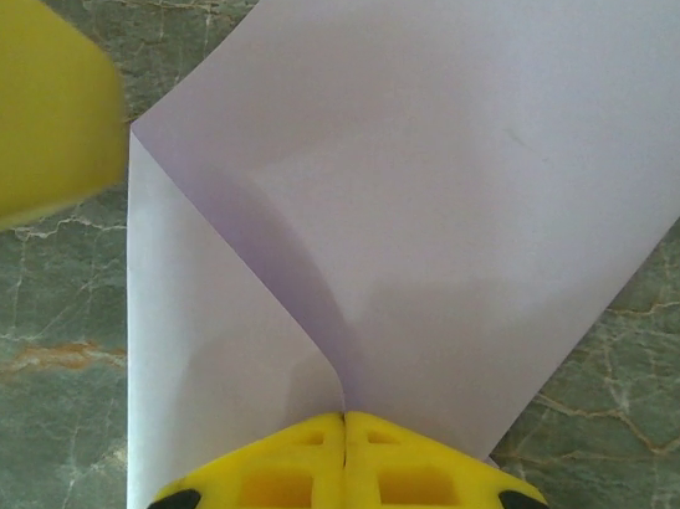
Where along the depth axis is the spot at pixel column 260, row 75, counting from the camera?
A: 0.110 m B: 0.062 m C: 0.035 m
A
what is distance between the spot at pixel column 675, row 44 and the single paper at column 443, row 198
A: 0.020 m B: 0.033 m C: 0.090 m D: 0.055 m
D
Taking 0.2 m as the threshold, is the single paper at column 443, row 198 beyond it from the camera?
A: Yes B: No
B
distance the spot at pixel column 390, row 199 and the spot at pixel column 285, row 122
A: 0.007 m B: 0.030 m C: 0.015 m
B
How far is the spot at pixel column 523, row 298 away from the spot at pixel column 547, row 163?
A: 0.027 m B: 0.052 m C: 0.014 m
A
